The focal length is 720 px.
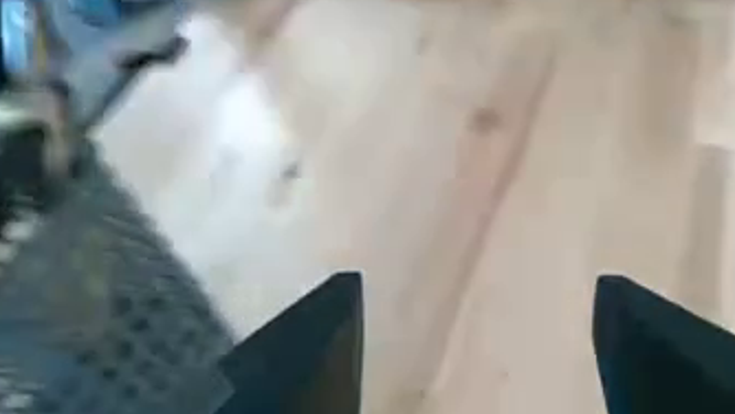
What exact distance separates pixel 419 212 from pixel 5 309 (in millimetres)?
201

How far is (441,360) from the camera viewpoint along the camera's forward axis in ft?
1.033

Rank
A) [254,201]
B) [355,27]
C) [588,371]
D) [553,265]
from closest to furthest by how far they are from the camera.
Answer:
[588,371]
[553,265]
[254,201]
[355,27]

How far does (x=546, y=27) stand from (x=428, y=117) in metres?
0.102

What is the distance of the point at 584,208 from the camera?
1.130 ft

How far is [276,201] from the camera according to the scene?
16.35 inches

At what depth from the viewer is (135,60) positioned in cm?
56.6

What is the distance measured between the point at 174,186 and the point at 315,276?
0.441ft

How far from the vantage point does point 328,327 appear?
86 mm

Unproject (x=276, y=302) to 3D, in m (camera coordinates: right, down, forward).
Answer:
(-0.045, 0.048, 0.366)

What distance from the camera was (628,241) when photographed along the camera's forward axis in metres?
0.324

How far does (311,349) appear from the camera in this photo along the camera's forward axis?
0.080 metres

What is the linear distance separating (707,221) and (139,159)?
1.145ft

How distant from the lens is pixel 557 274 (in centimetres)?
32.5

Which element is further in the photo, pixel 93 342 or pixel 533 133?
pixel 533 133

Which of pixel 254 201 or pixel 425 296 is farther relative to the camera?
pixel 254 201

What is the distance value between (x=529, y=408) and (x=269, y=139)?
9.56 inches

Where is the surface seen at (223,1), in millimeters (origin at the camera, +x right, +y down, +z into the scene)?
(-118, -170, 592)

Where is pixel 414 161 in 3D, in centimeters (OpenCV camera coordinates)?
(2.7, -2.6, 40.1)

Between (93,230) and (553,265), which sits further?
(553,265)

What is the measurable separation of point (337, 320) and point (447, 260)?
0.868ft

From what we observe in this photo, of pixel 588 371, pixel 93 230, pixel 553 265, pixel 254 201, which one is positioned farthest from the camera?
pixel 254 201

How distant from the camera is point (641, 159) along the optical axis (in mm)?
353
